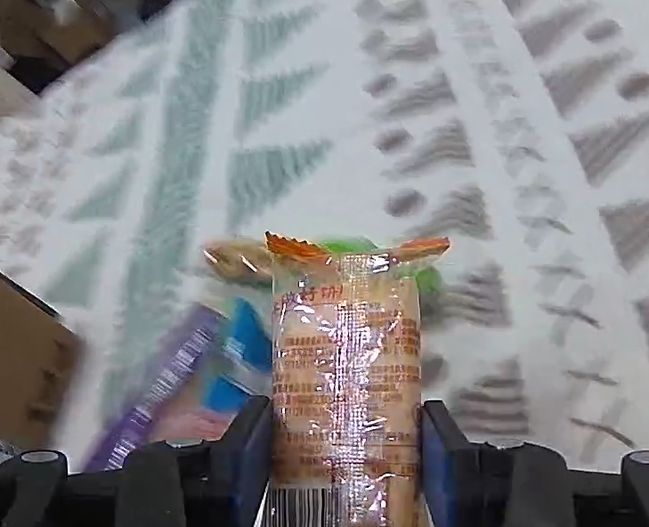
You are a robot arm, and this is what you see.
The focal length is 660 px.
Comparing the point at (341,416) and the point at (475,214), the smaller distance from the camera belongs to the point at (341,416).
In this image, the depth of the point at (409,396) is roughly 132 millimeters.
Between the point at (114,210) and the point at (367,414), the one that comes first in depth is the point at (367,414).
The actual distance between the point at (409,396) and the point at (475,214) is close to 164 millimeters.
